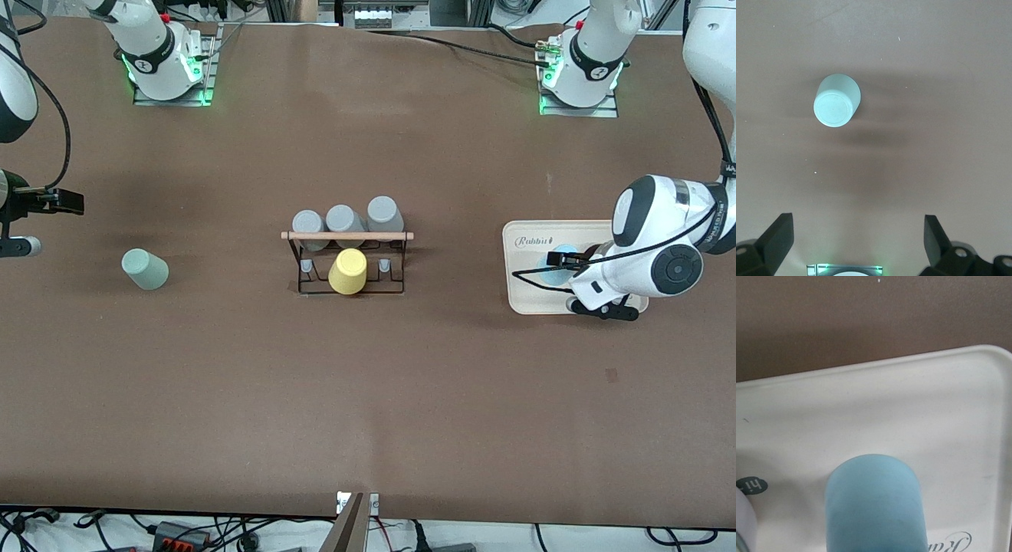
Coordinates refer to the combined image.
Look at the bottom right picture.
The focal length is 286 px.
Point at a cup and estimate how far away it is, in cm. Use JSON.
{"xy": [877, 533], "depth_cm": 14.8}
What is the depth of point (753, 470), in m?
0.208
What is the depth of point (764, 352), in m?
0.172
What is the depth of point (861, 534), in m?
0.149
